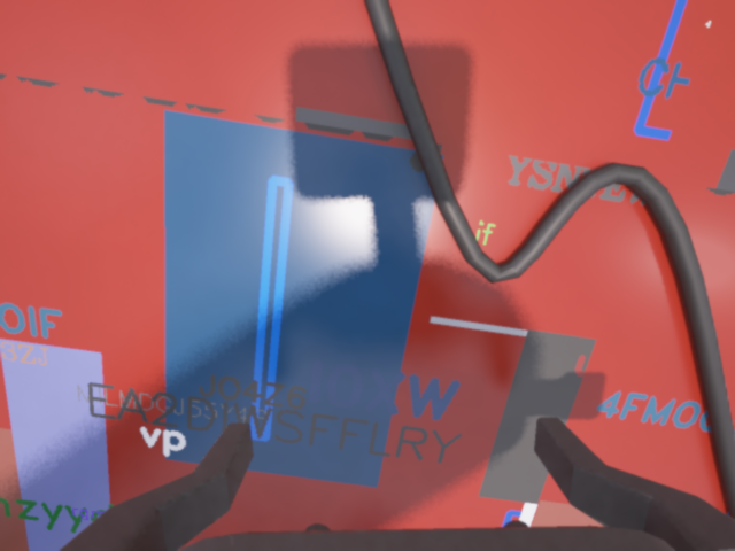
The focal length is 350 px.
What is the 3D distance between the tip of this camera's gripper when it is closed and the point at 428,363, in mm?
29

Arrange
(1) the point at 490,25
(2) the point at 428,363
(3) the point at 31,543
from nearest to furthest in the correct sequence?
(1) the point at 490,25, (2) the point at 428,363, (3) the point at 31,543

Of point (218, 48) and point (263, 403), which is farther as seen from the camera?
point (263, 403)

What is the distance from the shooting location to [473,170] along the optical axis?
0.112m

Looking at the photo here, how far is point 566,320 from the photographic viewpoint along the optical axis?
0.409 feet

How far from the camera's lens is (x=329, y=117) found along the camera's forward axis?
4.25 inches

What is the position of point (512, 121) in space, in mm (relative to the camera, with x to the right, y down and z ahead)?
(44, -47, 108)

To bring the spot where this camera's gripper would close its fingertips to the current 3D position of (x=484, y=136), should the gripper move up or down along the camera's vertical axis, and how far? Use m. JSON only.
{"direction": "up", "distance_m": 0.096}

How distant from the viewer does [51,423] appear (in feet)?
0.457

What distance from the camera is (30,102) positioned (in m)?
0.108

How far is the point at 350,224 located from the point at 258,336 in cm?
5.3

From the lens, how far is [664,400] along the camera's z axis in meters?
0.133

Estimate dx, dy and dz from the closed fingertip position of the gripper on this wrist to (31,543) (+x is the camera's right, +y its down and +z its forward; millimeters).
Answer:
(-157, 65, 41)

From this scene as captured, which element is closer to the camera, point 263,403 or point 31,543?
point 263,403

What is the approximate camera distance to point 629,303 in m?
0.123

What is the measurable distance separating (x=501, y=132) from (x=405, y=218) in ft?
0.127

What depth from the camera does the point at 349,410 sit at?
0.136 m

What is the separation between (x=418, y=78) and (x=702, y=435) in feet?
0.553

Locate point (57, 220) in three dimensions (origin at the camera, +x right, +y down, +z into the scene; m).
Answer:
(-0.103, -0.018, 0.118)

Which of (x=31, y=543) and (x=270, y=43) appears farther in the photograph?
(x=31, y=543)

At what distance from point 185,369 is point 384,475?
0.291 ft

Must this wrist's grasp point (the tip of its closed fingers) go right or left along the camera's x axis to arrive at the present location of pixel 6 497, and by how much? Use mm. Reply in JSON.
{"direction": "left", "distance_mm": 161}

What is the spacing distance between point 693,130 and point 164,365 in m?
0.192

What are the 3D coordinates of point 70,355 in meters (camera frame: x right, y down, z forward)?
(-0.110, 0.029, 0.131)

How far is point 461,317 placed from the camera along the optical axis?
12.5 cm

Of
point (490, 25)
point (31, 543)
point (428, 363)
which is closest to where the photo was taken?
point (490, 25)

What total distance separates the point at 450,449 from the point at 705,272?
0.109m
